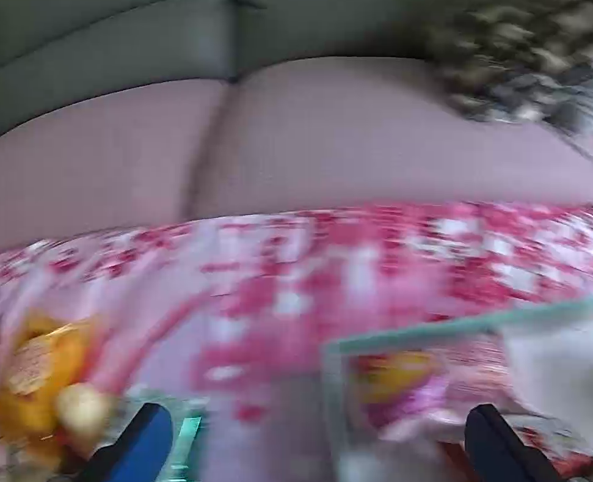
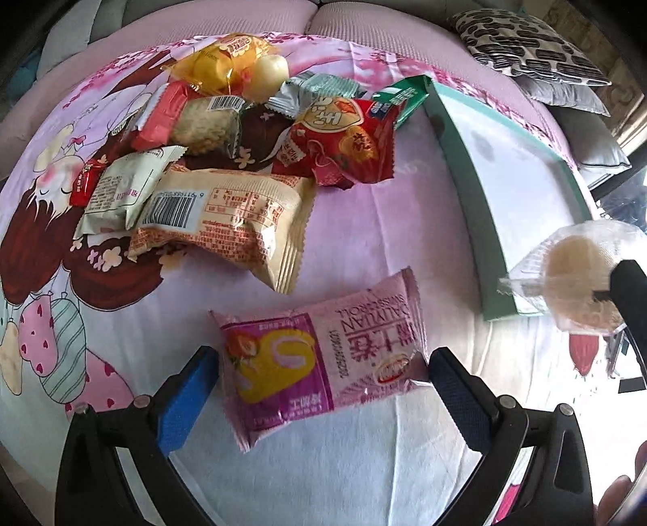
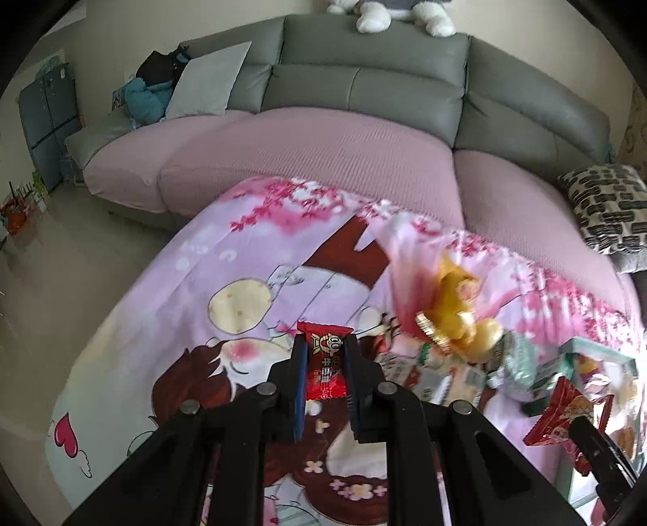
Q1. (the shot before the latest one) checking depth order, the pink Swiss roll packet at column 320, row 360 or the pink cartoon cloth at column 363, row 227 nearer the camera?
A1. The pink Swiss roll packet

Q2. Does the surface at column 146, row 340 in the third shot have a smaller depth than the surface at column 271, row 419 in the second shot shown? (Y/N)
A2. N

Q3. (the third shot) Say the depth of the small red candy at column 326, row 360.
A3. 110 mm

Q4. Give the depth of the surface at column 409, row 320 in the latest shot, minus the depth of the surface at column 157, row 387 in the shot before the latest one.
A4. 136 mm

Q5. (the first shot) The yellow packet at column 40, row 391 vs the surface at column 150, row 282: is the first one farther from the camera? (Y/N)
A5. N

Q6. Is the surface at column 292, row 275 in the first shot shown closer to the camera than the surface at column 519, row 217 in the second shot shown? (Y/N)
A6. N

